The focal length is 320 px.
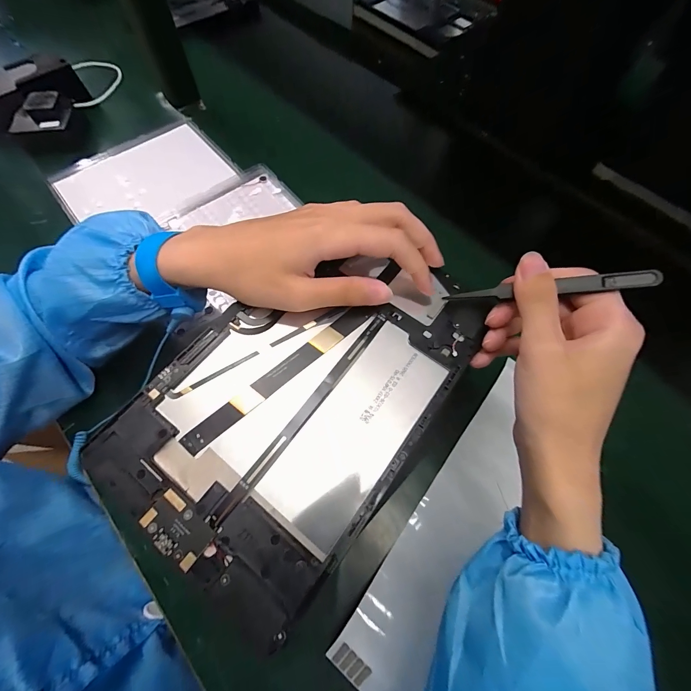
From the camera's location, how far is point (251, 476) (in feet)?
0.576

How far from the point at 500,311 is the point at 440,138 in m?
0.535

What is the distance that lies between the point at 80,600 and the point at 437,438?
0.322m

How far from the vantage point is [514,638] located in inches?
6.32

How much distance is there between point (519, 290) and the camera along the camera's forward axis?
191mm

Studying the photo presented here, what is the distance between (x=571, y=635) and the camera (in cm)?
15.0

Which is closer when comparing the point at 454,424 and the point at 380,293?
the point at 380,293

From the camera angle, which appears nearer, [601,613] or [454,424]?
[601,613]

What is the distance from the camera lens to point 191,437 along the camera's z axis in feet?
0.615

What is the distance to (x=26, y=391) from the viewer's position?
0.268 meters

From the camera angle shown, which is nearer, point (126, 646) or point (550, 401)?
point (550, 401)

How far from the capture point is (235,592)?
0.156m

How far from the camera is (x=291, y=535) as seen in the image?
0.167m

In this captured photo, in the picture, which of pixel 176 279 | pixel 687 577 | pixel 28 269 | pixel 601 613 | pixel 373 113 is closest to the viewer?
pixel 601 613

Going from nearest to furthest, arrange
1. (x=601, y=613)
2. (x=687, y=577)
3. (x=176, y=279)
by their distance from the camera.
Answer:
(x=601, y=613), (x=176, y=279), (x=687, y=577)

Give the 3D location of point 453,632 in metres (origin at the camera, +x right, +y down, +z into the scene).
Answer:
(0.065, 0.172, 0.191)

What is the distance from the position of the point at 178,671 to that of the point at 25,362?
0.885 feet

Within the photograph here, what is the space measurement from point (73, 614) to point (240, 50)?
0.910 m

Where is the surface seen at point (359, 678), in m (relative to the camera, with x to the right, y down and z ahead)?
(0.011, 0.255, 0.244)

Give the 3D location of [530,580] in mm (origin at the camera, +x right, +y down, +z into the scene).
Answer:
(97, 124, 168)

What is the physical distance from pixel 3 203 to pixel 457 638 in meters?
0.828

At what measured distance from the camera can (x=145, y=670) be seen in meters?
0.226

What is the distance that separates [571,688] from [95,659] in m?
0.272
